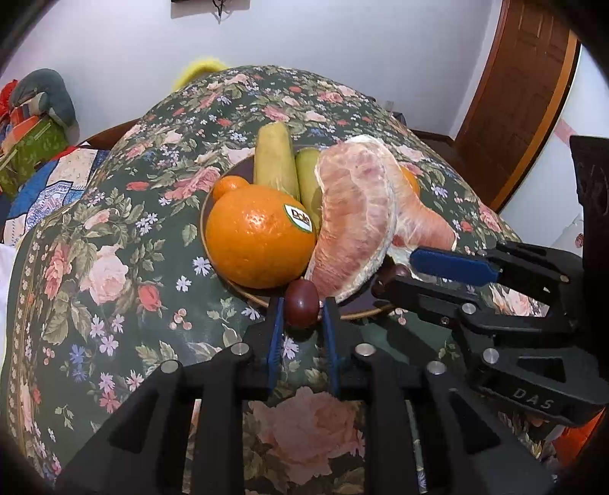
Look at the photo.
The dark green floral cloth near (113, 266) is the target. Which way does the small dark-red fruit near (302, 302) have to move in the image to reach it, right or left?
left
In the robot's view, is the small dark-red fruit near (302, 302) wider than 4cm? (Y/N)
N
